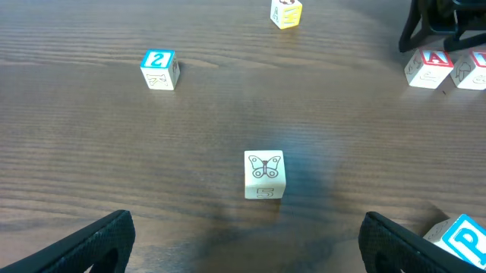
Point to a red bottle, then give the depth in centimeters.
I'd need a view that shows the red bottle, and this one doesn't.
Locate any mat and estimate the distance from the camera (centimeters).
I don't see any mat in this image.
